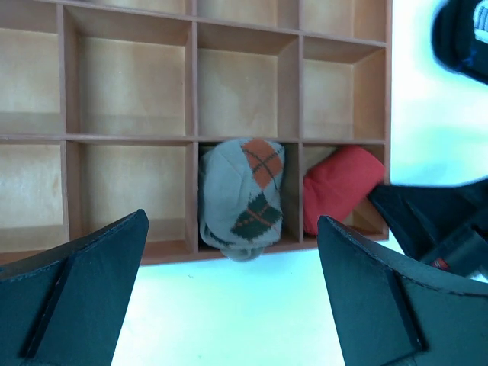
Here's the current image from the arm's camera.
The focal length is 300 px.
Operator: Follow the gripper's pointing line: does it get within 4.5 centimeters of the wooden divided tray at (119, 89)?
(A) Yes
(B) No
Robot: (B) No
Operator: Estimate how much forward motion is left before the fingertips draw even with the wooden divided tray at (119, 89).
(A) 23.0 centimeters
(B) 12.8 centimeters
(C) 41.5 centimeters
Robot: (B) 12.8 centimeters
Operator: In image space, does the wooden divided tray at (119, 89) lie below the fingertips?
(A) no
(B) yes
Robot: (A) no
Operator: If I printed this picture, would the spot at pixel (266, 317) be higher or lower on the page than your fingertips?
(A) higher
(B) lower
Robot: (B) lower
